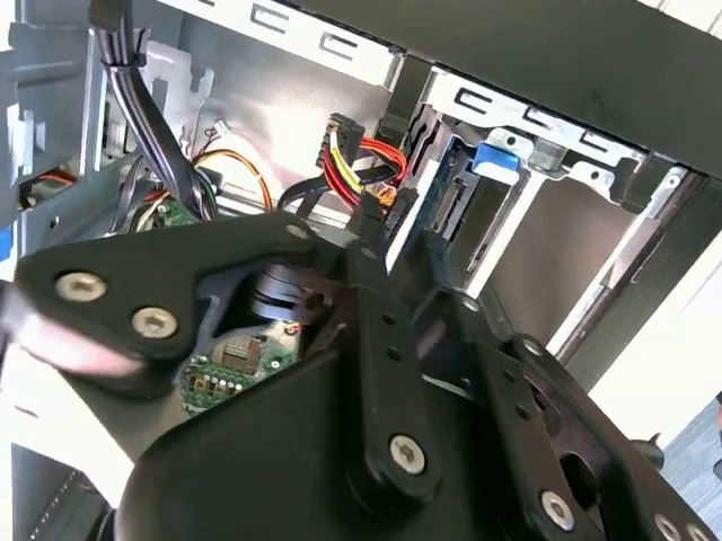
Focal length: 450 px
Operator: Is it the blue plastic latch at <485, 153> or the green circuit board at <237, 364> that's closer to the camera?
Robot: The blue plastic latch
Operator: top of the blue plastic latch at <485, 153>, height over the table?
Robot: 15.8 centimeters
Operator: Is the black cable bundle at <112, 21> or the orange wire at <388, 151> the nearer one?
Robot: The black cable bundle
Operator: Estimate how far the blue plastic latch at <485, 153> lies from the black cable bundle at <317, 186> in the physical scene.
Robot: 8.2 centimeters
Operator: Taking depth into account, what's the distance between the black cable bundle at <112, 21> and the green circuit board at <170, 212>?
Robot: 18.4 centimeters
